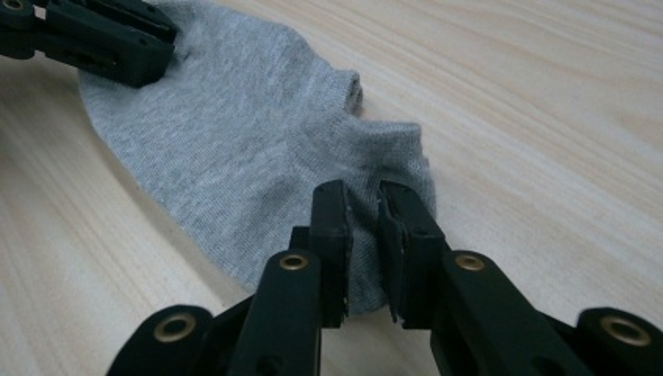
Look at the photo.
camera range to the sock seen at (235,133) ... 12.4 centimeters
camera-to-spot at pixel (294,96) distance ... 13.0 centimeters
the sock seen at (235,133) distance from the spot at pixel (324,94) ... 3.5 centimeters
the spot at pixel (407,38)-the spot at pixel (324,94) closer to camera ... The spot at pixel (324,94)
